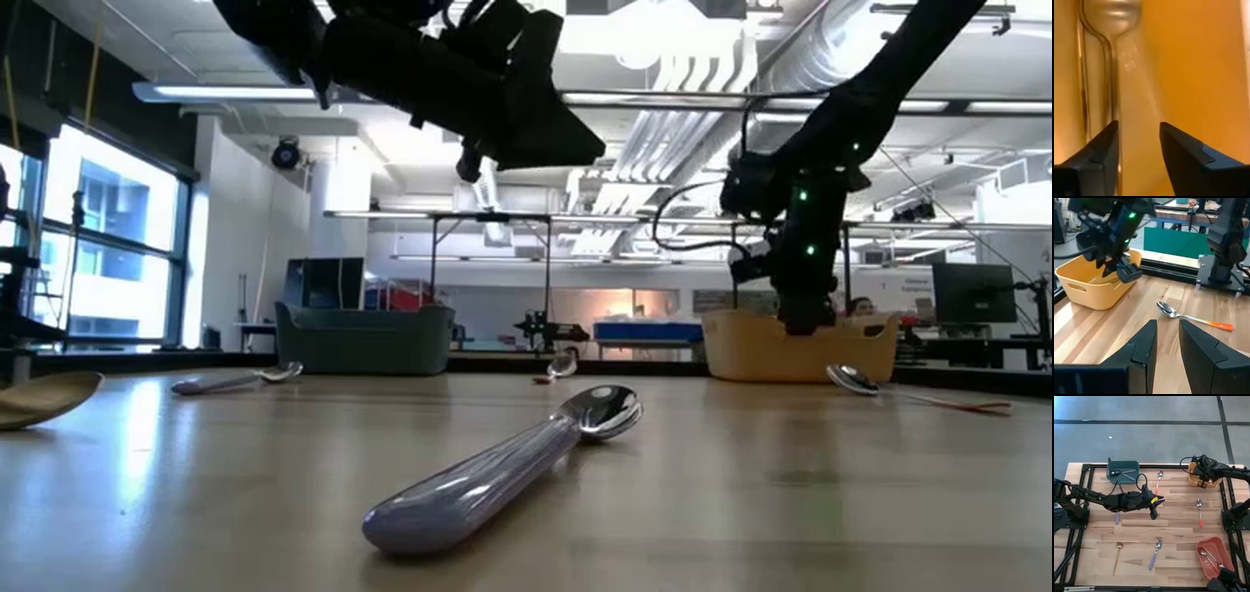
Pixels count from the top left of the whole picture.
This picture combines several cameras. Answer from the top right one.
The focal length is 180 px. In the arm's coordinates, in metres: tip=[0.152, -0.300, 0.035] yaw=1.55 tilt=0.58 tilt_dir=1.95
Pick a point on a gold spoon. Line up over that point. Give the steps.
Gold spoon: pixel (1108, 32)
Spot straight below the gripper: (1116, 115)
Error right in the picture: about -0.006 m
Error up in the picture: about 0.063 m
Picture right, in the arm's axes = (cos(yaw), sin(yaw)) = (cos(1.55), sin(1.55)) = (0.021, 1.000)
Picture up, in the arm's axes = (-sin(yaw), cos(yaw)) = (-1.000, 0.021)
Move = error right * picture right + error up * picture up = -0.006 * (0.021, 1.000) + 0.063 * (-1.000, 0.021) = (-0.063, -0.005) m
Goal = tip + move = (0.152, -0.300) + (-0.063, -0.005) = (0.089, -0.305) m
Length of the move = sqrt((-0.063)^2 + (-0.005)^2) = 0.063 m
Lined up to begin with (within 0.02 m)? 0.063 >= 0.02, so no
